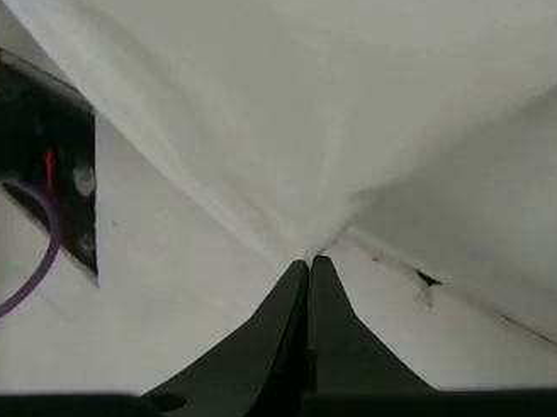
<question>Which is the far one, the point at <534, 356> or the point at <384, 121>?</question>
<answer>The point at <384, 121>.</answer>
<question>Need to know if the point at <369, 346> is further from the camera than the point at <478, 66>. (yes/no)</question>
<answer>No.</answer>
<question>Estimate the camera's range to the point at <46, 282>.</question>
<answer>539 millimeters.</answer>
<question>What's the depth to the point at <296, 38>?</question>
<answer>270 millimeters.</answer>
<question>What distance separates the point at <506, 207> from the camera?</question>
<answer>212 millimeters.</answer>
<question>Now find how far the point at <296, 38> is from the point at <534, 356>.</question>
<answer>152 millimeters.</answer>
